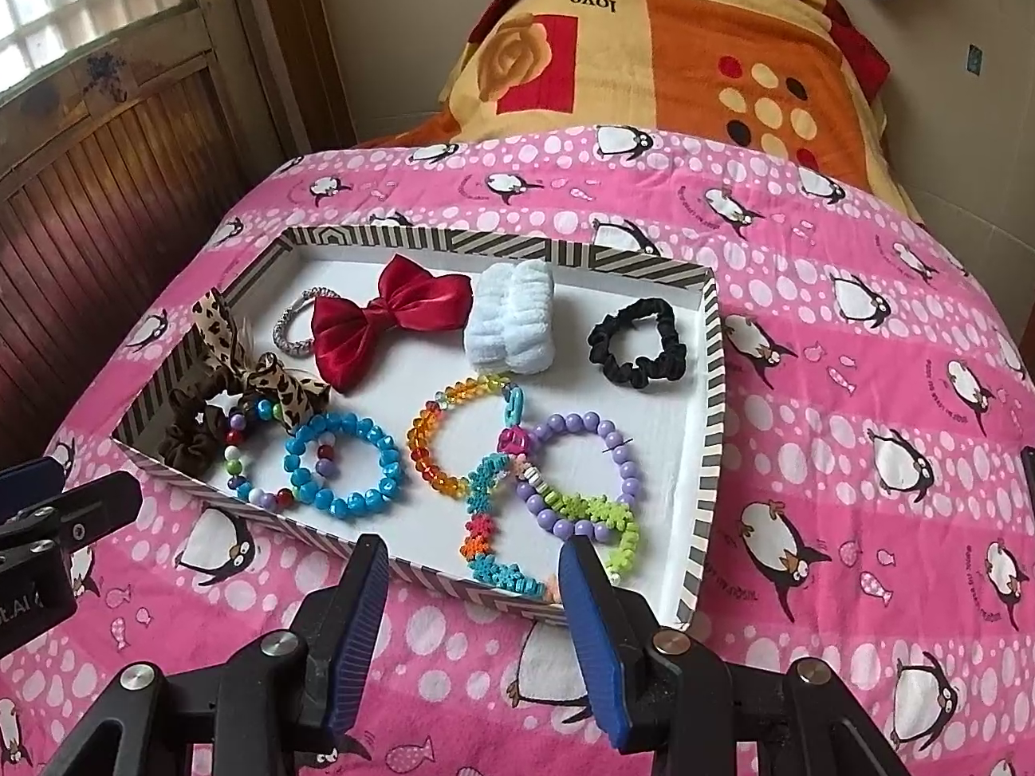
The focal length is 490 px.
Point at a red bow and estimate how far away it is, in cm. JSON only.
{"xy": [414, 299], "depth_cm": 30.7}
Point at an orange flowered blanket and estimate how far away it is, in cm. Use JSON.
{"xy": [724, 44], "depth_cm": 36.5}
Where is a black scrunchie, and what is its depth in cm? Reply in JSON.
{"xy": [670, 364], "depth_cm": 25.4}
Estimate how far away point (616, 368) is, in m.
0.264
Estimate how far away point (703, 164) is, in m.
0.352
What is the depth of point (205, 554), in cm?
23.8
